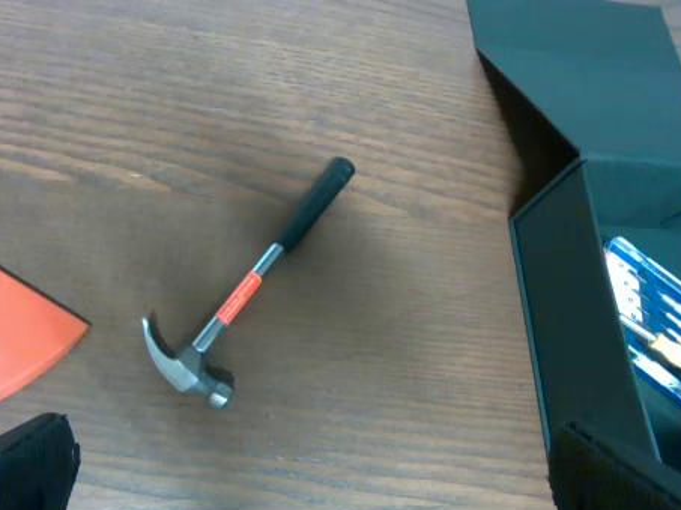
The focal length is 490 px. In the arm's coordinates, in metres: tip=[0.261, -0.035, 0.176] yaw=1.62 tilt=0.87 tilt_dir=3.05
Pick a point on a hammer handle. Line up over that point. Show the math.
Hammer handle: pixel (338, 172)
Where the gripper would land: (255, 464)
Gap right in the image ≈ 0.046 m
Gap up in the image ≈ 0.186 m
Image right, in the arm's axes = (cos(yaw), sin(yaw)) = (cos(1.62), sin(1.62)) = (-0.049, 0.999)
Image up, in the arm's axes = (-sin(yaw), cos(yaw)) = (-0.999, -0.049)
Move = gap right * image right + gap up * image up = 0.046 * (-0.049, 0.999) + 0.186 * (-0.999, -0.049) = (-0.188, 0.037) m
New position = tip + move = (0.261, -0.035) + (-0.188, 0.037) = (0.073, 0.002) m
Length of the move = sqrt((-0.188)^2 + 0.037^2) = 0.192 m
Lined up before the move (within 0.02 m)? 0.192 >= 0.02, so no
